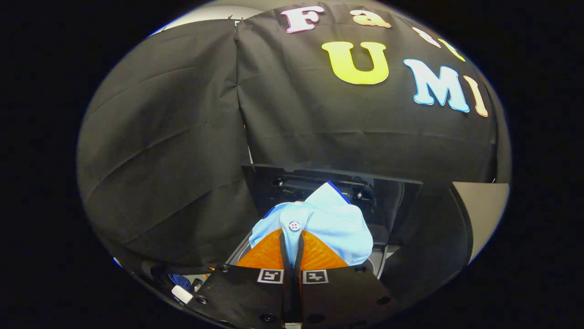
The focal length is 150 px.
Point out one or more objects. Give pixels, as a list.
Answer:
- light blue shirt (328, 219)

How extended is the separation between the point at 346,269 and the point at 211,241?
3.061 feet

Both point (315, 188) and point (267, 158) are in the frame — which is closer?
point (315, 188)

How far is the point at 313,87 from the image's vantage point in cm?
60.7

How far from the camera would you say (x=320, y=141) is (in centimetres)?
72.7

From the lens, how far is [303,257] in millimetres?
88

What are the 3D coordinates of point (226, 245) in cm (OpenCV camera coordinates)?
(-44.0, 54.3, 76.5)

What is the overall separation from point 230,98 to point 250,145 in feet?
1.034

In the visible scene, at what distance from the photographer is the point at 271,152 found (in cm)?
78.8

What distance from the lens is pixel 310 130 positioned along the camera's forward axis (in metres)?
0.712

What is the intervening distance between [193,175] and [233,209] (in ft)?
1.059

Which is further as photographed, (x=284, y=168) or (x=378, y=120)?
(x=378, y=120)

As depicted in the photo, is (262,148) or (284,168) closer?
(284,168)

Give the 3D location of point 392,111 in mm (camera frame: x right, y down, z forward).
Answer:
(448, -318, 540)

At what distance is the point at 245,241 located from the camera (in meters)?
0.356

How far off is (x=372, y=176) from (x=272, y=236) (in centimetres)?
18.7

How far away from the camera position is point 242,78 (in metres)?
0.595

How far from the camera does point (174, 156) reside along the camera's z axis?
488mm
